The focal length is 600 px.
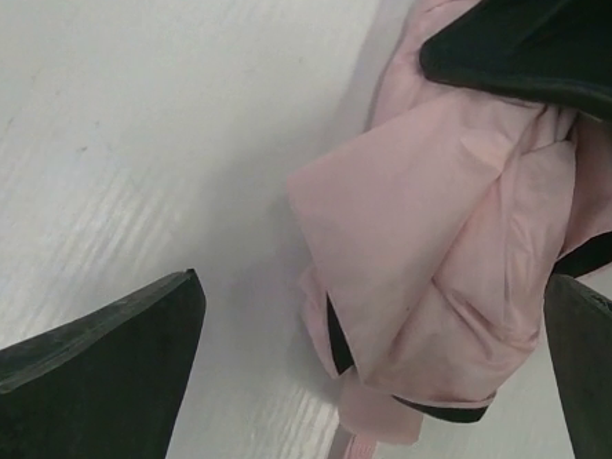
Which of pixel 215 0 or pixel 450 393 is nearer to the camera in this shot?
pixel 450 393

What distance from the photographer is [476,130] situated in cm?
18.5

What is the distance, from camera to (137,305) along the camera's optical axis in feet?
0.40

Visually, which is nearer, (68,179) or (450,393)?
(450,393)

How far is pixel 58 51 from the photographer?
0.23m

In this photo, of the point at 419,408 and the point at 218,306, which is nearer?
the point at 419,408

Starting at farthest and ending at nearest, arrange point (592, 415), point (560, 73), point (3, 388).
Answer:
point (560, 73) > point (592, 415) > point (3, 388)

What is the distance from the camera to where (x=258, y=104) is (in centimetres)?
24.2

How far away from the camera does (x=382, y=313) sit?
6.57 inches

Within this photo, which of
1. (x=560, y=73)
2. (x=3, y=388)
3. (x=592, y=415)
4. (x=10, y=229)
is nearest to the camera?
(x=3, y=388)

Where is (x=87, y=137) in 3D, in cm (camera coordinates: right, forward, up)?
(-7.7, 22.8, 3.3)

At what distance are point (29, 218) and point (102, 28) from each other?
0.07 m

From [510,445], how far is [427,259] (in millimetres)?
132

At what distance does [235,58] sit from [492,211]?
12.1 centimetres

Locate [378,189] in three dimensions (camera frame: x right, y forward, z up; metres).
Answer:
(0.022, 0.179, 0.012)

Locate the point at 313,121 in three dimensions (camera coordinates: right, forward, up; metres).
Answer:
(0.004, 0.246, 0.044)

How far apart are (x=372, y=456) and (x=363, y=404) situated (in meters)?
0.06

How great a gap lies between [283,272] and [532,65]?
121 millimetres

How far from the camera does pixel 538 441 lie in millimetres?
259

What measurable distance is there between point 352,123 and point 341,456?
13.5 centimetres

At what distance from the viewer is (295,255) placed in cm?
24.1

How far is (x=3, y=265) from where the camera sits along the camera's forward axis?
0.722 feet

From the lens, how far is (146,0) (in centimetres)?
23.5
